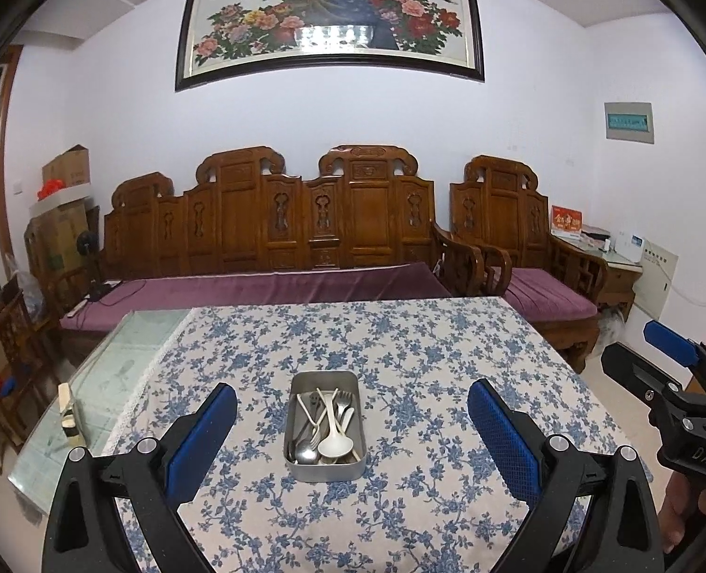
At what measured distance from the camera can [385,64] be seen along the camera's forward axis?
123.5 centimetres

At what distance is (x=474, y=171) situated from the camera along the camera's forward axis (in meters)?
1.458

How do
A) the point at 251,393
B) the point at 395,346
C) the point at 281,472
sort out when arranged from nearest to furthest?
the point at 281,472, the point at 251,393, the point at 395,346

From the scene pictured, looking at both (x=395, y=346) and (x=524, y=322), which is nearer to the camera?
(x=395, y=346)

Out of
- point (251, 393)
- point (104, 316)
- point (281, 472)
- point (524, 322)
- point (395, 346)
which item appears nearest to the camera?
point (281, 472)

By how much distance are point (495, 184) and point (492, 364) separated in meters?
1.272

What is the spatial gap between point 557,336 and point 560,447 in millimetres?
1346

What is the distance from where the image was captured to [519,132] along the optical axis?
138.7cm

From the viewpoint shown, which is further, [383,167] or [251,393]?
[383,167]

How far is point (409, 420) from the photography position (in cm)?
47.6

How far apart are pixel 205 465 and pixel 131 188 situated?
1.994 meters

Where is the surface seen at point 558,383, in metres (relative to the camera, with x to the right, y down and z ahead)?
(0.486, 0.220, 0.525)

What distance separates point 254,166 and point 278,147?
0.542 feet

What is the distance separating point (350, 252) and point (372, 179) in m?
0.414

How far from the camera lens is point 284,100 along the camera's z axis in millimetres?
1300

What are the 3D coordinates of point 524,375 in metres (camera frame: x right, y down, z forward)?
(0.402, 0.202, 0.566)

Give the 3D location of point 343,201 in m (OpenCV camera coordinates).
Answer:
(-0.048, -0.449, 1.471)

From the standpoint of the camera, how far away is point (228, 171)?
1.393 meters

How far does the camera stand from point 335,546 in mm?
263

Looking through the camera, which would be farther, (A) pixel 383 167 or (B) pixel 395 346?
(A) pixel 383 167

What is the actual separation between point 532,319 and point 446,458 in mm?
874

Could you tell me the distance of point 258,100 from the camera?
4.213 ft

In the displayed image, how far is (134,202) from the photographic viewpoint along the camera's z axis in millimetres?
1377
